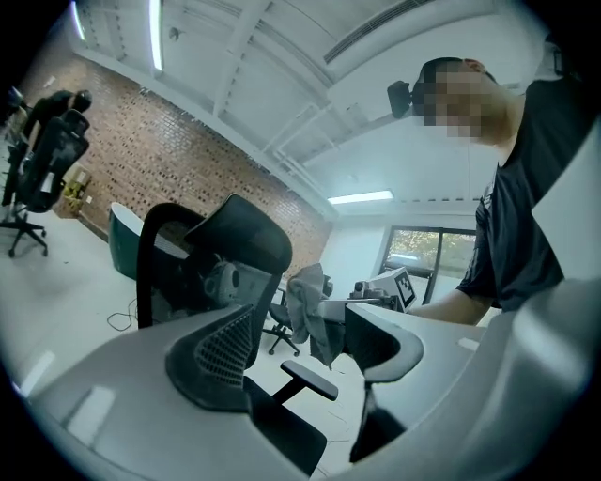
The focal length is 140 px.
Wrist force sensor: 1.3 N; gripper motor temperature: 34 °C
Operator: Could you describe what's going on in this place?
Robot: This is a wide, fisheye-style view of an office-like room with a brick wall, a pale ceiling with strip lights, and a window with greenery outside. Black office chairs stand on a light floor, and a person in a dark T-shirt and cap is on the right with an arm reaching toward the middle. Dark gripper jaws on pale mounts fill the foreground, and another dark-clothed figure is visible at the far left.
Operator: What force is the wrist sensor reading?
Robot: 1.3 N
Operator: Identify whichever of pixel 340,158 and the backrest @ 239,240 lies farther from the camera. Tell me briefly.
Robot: Seen from the camera, of pixel 340,158 and the backrest @ 239,240 the further one is pixel 340,158.
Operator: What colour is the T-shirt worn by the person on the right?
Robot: The T-shirt is black.
